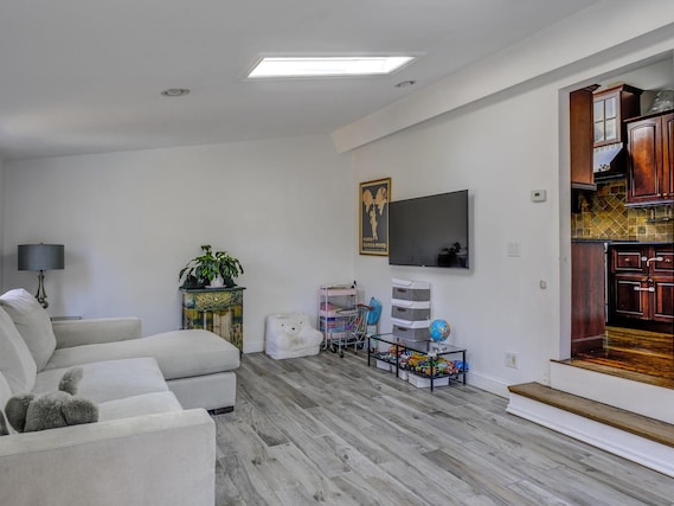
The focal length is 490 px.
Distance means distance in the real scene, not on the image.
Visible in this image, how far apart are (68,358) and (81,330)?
0.63 metres

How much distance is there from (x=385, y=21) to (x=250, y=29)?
2.42 ft

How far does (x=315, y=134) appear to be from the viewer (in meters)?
5.90

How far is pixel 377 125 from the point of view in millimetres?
5199

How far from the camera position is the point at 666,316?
5.27 metres

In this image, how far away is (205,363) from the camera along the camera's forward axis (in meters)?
3.43

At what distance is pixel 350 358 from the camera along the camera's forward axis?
5.36 m

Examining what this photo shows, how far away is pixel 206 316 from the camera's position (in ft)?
16.7

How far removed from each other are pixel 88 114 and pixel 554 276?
3556mm

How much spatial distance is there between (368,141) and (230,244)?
1949 millimetres

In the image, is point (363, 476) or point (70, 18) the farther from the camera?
point (363, 476)

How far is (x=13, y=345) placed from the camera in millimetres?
2377

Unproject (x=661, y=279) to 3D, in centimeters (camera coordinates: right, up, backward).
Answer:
(351, -28, -535)

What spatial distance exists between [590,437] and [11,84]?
3.93 m

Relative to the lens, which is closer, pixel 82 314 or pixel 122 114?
pixel 122 114

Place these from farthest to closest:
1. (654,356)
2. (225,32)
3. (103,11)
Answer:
(654,356) → (225,32) → (103,11)

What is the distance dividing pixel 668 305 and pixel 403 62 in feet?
13.1

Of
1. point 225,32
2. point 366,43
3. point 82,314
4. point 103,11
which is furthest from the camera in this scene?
point 82,314

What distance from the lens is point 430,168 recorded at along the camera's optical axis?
4813mm

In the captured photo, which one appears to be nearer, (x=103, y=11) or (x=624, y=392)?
(x=103, y=11)

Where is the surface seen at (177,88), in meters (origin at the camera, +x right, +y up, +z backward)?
(-1.06, 1.09, -3.24)

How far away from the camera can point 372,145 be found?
5766 millimetres

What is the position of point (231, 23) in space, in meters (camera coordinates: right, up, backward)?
(-0.51, 1.11, -2.38)
